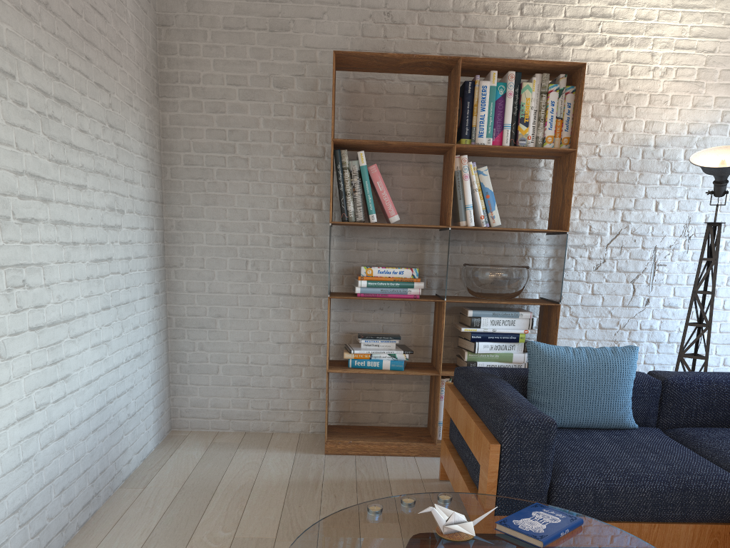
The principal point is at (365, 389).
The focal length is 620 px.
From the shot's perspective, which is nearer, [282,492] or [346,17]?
[282,492]

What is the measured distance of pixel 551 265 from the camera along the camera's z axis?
3675 mm

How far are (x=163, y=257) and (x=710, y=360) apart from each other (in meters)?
3.53

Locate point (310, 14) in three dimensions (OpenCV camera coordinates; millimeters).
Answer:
(-308, -2119, 3512)

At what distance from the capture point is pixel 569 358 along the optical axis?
2.86 m

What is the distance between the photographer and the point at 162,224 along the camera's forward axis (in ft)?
12.2

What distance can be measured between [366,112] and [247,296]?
1.30m

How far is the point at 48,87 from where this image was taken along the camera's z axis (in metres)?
2.26

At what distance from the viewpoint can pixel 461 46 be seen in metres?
3.58

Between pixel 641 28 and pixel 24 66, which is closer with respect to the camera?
pixel 24 66

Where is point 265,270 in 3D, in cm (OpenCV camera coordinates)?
(-61, -74, 383)

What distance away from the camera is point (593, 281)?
12.8ft

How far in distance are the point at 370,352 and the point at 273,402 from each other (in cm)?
81

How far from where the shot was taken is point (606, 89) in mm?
3656

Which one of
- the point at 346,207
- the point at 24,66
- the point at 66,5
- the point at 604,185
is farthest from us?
the point at 604,185

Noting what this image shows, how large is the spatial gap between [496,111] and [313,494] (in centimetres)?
225

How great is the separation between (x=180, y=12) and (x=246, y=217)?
1.16 meters

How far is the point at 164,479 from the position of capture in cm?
322

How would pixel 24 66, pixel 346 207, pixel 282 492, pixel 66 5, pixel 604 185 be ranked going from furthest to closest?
1. pixel 604 185
2. pixel 346 207
3. pixel 282 492
4. pixel 66 5
5. pixel 24 66

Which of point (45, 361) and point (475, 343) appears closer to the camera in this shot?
point (45, 361)

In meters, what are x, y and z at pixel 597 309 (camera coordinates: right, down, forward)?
(1.48, -0.51, 3.95)

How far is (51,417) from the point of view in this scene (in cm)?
235

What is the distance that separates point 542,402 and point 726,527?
35.1 inches
